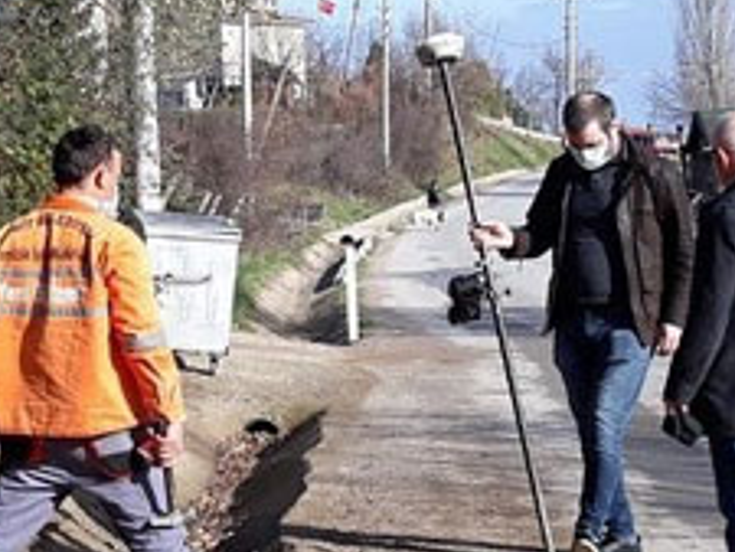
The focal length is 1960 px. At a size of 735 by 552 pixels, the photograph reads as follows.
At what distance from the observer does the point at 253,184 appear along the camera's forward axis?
35988mm

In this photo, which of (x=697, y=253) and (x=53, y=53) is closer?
(x=697, y=253)

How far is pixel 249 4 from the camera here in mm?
13216

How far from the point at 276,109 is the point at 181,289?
34009 millimetres

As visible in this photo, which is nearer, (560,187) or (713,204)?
(713,204)

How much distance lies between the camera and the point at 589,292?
24.1 ft

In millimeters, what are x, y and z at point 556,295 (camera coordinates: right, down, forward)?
(710, 75, 7487)

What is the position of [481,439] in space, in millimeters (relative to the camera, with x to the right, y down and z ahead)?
(702, 1012, 12224)

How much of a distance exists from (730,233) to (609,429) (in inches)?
57.2

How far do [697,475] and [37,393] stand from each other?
505 cm

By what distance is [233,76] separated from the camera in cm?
4573

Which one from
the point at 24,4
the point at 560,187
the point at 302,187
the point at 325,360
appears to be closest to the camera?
the point at 560,187

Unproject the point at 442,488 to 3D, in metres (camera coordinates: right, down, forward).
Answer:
(0.38, 1.08, 10.06)

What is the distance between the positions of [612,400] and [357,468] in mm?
3710

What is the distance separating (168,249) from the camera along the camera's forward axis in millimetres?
14637

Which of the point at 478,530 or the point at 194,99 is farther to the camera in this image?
the point at 194,99

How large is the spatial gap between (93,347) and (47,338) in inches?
5.9

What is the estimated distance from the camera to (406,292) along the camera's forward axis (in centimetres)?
3191

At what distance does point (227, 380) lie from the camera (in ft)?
53.1

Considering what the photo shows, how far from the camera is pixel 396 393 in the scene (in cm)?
1583

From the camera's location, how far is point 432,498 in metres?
9.72

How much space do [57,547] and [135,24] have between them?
4196 mm

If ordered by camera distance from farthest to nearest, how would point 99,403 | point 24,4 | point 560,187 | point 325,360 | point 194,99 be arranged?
point 194,99
point 325,360
point 24,4
point 560,187
point 99,403
